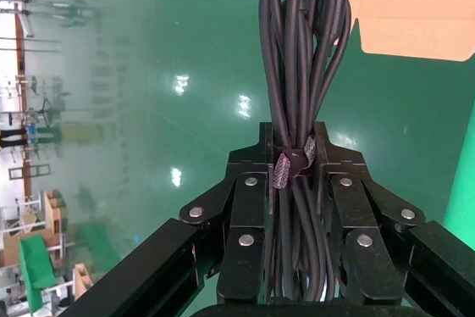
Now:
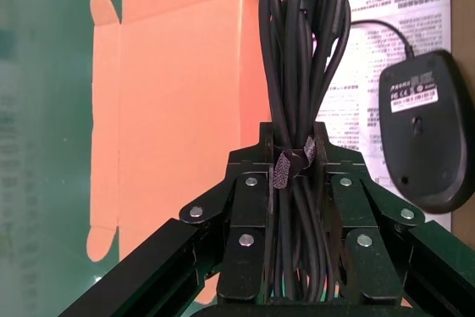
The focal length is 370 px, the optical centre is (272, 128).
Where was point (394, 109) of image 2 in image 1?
out of view
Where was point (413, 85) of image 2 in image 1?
out of view
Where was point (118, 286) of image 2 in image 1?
on the gripper
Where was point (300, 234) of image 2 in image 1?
moved
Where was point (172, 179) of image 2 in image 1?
out of view
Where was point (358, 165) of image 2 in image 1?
on the gripper
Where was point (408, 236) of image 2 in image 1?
on the gripper
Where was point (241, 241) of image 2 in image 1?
on the gripper
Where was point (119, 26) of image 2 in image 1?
out of view
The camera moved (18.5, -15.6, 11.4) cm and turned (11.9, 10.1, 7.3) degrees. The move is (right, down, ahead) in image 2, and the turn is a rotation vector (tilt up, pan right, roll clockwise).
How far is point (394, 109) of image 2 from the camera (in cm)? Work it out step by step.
Same point in image 1: out of view, so can't triangulate
Estimated depth: about 24.5 cm
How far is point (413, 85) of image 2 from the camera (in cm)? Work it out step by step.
Same point in image 1: out of view, so can't triangulate
Estimated depth: about 23.7 cm
